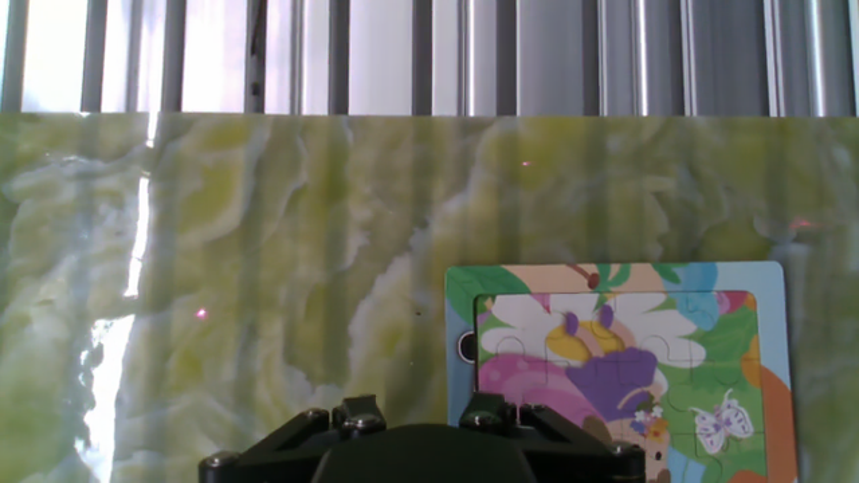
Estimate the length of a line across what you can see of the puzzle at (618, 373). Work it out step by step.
Physical span ≈ 14.5 cm
Endpoints: (448, 376), (787, 371)
Span in the image = √((787 − 448)² + (376 − 371)²) = 339 px
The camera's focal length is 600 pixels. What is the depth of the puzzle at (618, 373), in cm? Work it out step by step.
Distance = focal length × physical span / span in the image = 600 × 14.5 / 339 = 25.7 cm
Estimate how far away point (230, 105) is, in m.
0.289
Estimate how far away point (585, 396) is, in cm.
26.1
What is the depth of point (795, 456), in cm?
25.9
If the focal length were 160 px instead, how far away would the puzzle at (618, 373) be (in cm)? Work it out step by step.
Distance = focal length × physical span / span in the image = 160 × 14.5 / 339 = 6.8 cm
